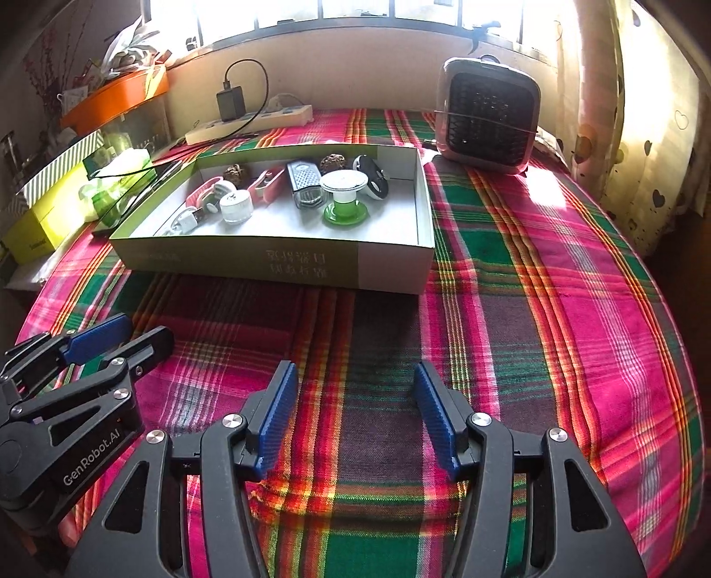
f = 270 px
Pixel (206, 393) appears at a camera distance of 12.0cm.
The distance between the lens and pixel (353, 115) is 43.4cm.
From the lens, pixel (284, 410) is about 9.4cm away.
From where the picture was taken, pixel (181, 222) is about 19.3cm away.
